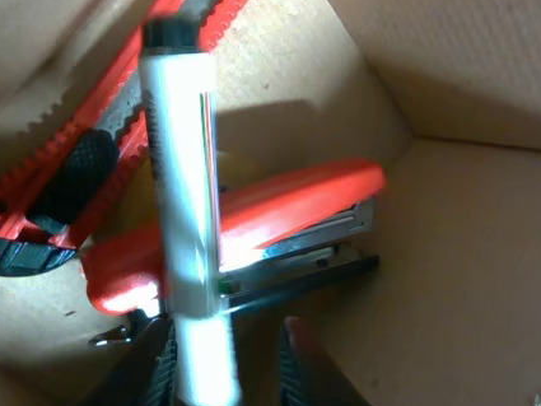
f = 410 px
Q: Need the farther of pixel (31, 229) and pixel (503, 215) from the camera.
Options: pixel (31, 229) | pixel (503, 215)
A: pixel (503, 215)
